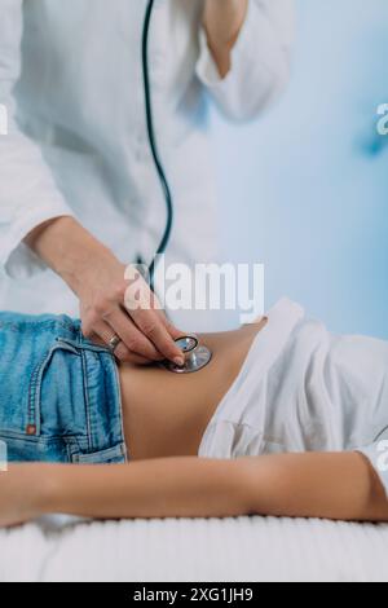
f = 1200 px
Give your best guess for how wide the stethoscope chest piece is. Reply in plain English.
Probably around 0.044 m.
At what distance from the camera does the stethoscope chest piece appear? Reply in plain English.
Around 1.136 m.
